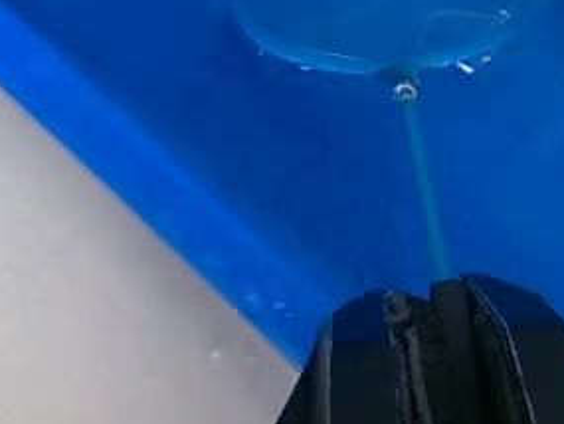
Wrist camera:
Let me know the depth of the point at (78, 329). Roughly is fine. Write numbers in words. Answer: Nineteen centimetres.
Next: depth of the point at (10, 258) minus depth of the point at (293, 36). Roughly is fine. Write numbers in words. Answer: Four centimetres.
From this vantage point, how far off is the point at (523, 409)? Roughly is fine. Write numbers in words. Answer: Six centimetres.
